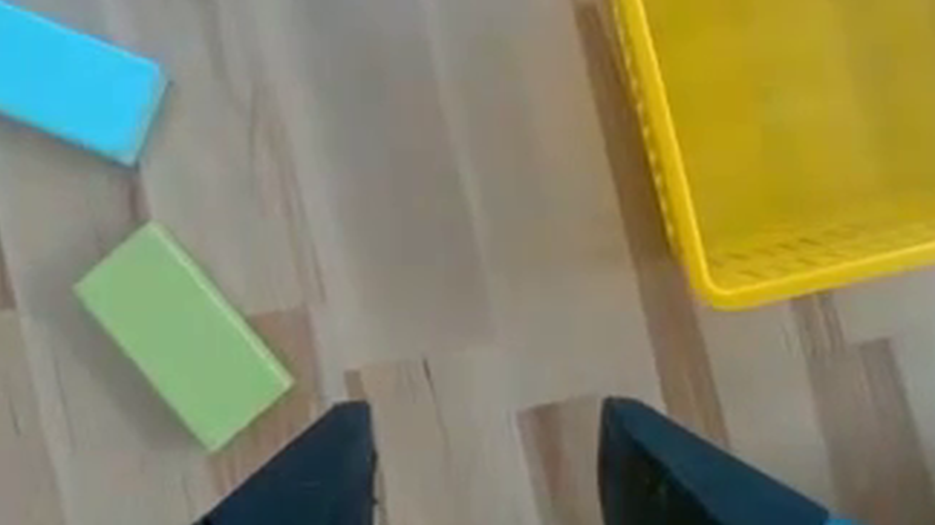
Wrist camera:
Q1. vertically in the picture, does the blue block located at x=21, y=64 go down or up to reach the green block located at x=194, y=347?
A. up B. down
A1. B. down

Q2. Is the blue block located at x=21, y=64 sitting left or right of the green block located at x=194, y=347 in the photo?
A. left B. right
A2. A. left

Q3. width of the green block located at x=194, y=347 less than 0.014 meters?
A. Yes B. No
A3. B. No

